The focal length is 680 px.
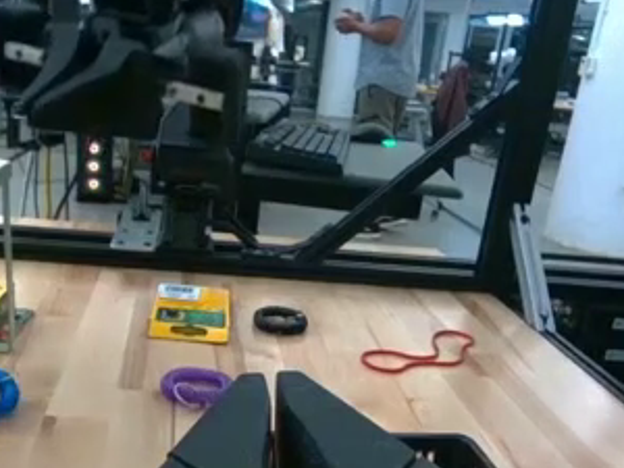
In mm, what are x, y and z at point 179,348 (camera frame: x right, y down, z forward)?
(-114, 98, 566)

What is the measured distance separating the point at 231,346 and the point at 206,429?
517 millimetres

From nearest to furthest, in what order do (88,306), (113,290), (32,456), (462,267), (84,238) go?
(32,456)
(88,306)
(113,290)
(84,238)
(462,267)

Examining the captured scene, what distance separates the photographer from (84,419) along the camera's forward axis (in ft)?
1.429

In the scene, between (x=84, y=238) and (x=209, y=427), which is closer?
(x=209, y=427)

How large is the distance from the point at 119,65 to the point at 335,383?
0.296m

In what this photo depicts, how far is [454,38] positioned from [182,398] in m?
4.125

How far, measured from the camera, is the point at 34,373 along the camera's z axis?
0.486 metres

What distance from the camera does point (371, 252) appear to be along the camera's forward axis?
2.797ft

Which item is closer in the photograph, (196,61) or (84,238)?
(196,61)

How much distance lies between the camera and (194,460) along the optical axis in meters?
0.070

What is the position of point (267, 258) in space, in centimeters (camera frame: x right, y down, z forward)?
(-5.4, 3.0, 79.1)

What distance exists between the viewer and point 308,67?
418.6cm

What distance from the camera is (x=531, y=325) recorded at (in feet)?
2.447

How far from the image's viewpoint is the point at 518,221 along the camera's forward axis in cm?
81.3

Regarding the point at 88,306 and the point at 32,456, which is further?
the point at 88,306

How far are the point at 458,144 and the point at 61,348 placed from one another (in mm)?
491

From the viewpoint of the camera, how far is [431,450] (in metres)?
0.382

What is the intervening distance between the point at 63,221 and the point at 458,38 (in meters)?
3.812

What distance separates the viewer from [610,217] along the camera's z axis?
4.015 metres

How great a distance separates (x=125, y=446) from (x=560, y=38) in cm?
62.9

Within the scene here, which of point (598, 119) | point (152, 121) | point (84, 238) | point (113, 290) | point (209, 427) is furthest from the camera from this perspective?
point (598, 119)

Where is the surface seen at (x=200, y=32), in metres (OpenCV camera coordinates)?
(-0.078, -0.138, 0.466)
